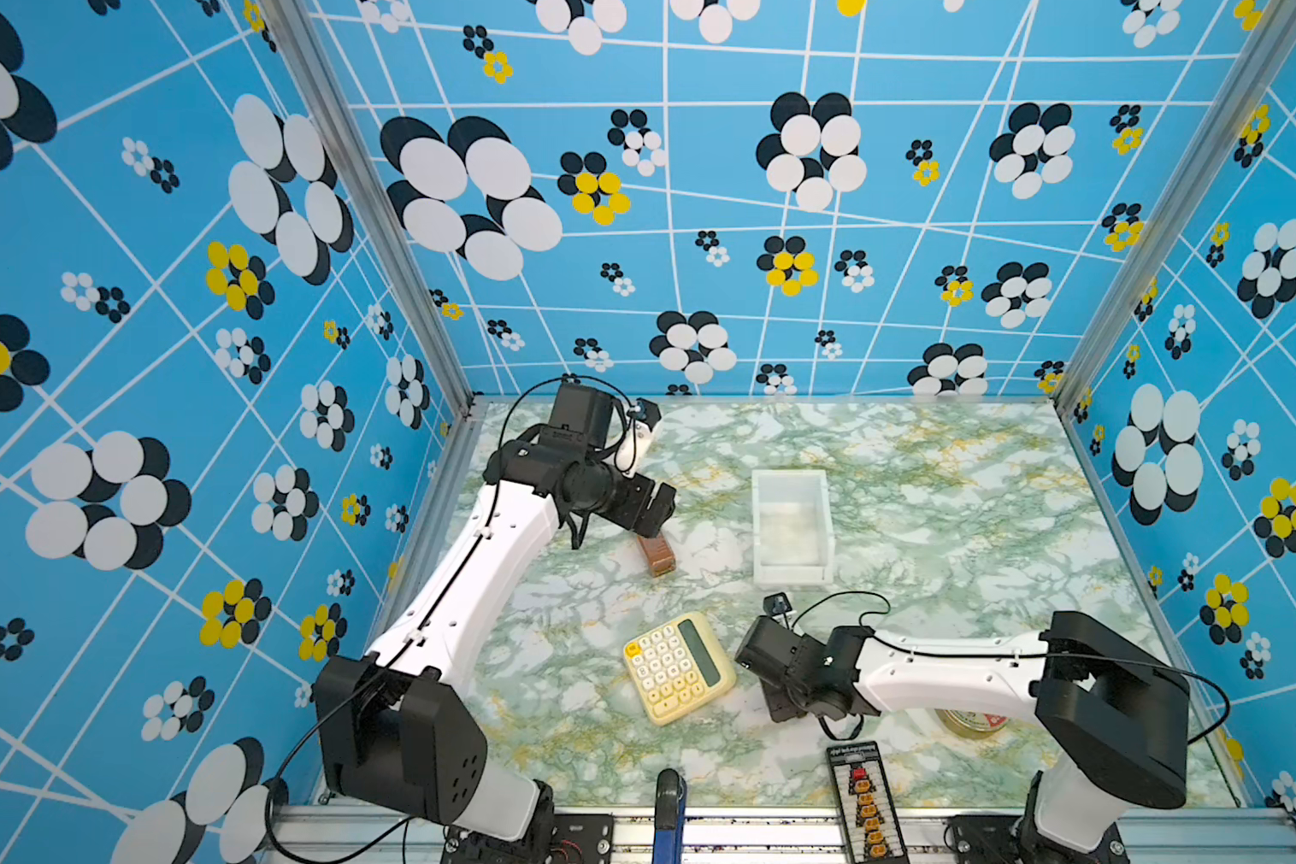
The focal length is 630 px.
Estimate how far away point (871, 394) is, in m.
1.26
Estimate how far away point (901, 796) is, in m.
0.79
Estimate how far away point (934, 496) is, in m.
1.08
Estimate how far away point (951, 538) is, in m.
1.03
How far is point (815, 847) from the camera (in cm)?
76.3
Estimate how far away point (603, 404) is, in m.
0.65
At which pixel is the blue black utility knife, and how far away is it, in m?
(670, 786), 0.752 m
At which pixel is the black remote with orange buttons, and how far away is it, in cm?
(869, 816), 75.4 cm
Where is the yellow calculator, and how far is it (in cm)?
(676, 667), 86.9 cm
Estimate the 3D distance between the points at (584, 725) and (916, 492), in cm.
64.7
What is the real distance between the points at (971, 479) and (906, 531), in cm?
16.9
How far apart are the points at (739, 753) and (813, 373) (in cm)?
69.8
